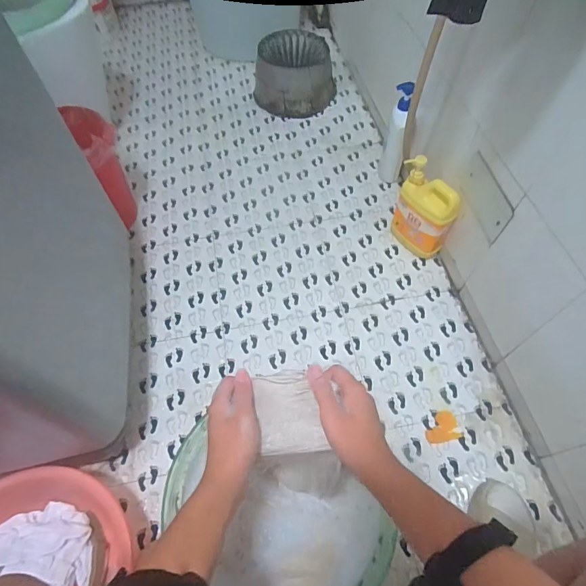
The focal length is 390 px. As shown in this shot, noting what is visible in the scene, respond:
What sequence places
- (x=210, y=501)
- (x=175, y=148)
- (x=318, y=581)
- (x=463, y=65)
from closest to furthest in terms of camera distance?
(x=210, y=501) < (x=318, y=581) < (x=463, y=65) < (x=175, y=148)

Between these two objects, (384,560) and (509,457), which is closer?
(384,560)

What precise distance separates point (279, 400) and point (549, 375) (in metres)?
0.562

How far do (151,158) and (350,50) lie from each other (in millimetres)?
835

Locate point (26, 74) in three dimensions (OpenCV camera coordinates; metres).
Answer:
(-0.408, -0.335, 0.595)

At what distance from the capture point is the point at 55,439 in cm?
69.8

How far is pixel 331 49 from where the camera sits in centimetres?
156.5

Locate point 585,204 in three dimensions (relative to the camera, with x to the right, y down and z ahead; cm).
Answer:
(43.6, -13.3, 58.0)

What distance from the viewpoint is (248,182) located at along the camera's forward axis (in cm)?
119.9

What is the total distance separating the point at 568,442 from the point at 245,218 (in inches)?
35.75

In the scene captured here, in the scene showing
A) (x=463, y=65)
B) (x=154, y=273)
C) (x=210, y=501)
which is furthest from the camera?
(x=154, y=273)

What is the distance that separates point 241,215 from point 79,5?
0.670 meters

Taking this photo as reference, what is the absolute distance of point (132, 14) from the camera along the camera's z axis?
1707 mm

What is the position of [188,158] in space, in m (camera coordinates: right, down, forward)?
(-0.338, -0.434, 1.257)

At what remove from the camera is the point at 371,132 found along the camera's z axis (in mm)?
1307

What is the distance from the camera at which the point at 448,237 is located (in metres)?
0.979

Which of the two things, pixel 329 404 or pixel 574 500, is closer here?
pixel 329 404

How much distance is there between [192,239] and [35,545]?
74.4 cm

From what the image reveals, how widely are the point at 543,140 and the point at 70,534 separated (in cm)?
105.9

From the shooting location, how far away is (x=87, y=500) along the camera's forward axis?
2.447 ft

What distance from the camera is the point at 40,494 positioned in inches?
29.02

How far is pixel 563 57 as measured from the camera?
563 millimetres

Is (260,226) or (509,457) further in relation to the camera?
(260,226)
